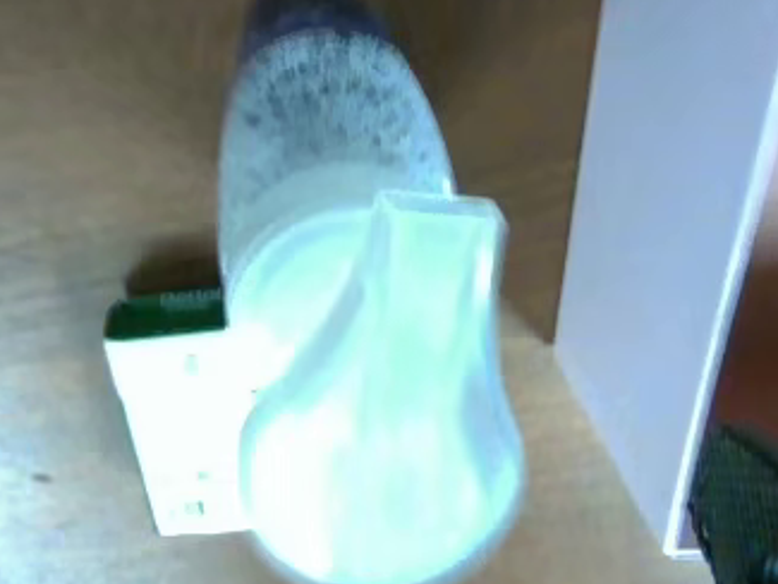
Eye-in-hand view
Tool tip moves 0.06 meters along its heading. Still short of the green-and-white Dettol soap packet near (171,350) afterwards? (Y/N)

Y.

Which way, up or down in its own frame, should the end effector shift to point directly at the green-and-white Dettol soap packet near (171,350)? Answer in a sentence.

In the gripper's own frame, the vertical direction toward the green-and-white Dettol soap packet near (171,350) is down.

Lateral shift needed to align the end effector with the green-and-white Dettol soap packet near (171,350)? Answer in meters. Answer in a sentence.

Measured left/right from the fingertips, the green-and-white Dettol soap packet near (171,350) sits 0.052 meters to the left.

